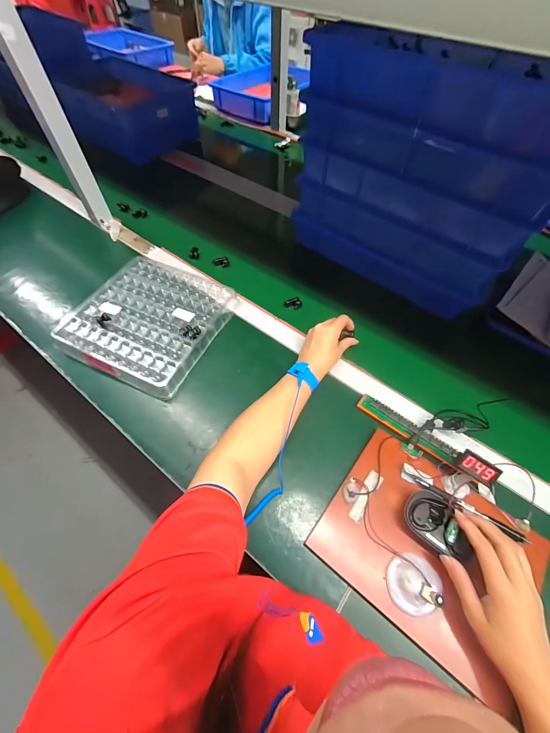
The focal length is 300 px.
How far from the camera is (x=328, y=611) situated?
318 millimetres

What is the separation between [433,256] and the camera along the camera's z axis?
1.711 ft

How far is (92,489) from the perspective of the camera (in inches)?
43.85

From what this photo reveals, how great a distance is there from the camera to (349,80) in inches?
16.98

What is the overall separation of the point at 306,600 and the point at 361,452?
8.00 inches

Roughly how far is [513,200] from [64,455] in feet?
4.847

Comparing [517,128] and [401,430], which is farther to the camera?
[401,430]

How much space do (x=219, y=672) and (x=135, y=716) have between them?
4.9 cm

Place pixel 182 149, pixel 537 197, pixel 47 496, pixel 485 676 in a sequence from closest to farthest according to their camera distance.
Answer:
1. pixel 485 676
2. pixel 537 197
3. pixel 182 149
4. pixel 47 496

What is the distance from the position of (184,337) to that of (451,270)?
0.490 metres

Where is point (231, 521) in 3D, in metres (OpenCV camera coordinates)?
(-0.044, 0.158, 0.302)

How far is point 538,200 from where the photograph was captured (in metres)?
0.381

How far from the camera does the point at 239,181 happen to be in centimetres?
109.9

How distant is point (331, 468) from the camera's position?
1.487 ft

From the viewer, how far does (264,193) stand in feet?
3.655

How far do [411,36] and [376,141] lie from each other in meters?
0.115

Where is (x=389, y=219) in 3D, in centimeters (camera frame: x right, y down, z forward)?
(20.7, -26.5, 53.3)

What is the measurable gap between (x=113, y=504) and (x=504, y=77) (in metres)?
1.440

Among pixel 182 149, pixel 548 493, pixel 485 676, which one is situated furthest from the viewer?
pixel 182 149

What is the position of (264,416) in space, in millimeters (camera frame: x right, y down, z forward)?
(-14, 71, 418)

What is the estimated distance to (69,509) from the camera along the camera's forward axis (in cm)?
108.5

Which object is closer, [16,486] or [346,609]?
[346,609]

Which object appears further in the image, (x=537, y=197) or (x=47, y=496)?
(x=47, y=496)
